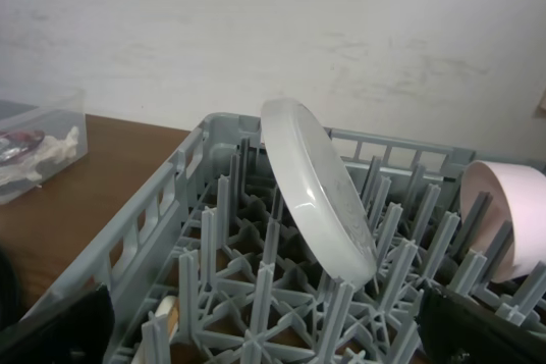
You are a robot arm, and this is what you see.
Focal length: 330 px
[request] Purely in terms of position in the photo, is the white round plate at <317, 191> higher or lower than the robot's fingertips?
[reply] higher
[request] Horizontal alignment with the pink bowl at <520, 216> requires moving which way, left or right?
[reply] right
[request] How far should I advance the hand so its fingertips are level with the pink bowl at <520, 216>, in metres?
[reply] 0.168
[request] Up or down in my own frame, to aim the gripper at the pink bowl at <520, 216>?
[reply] down
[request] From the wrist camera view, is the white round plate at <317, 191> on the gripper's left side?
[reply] no
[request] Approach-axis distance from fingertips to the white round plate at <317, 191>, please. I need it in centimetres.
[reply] 12.9
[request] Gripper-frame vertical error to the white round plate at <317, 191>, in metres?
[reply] down 0.029
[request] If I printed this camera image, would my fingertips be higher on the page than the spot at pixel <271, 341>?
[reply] yes
